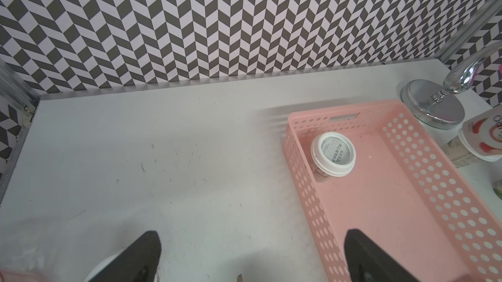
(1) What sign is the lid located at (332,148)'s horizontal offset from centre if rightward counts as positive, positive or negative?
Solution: Positive
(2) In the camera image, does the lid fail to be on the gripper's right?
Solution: No
